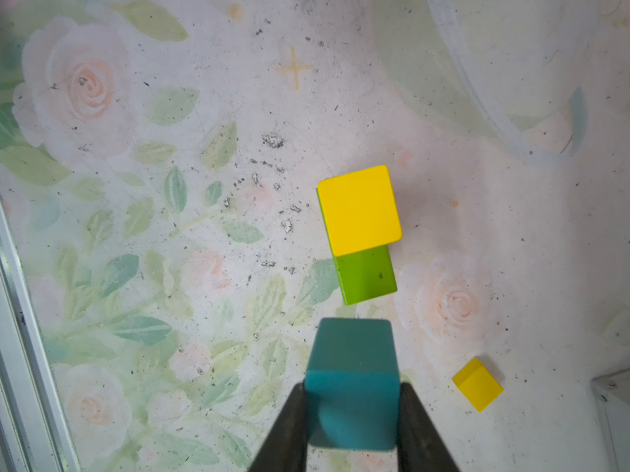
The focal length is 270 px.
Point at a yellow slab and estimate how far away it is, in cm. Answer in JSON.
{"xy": [356, 195], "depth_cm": 11.1}
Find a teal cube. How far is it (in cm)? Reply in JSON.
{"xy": [353, 384], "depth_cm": 8.4}
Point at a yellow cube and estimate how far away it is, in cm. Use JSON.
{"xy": [475, 383], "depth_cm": 24.4}
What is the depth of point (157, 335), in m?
0.251
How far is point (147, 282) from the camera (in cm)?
24.6
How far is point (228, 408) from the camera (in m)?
0.257
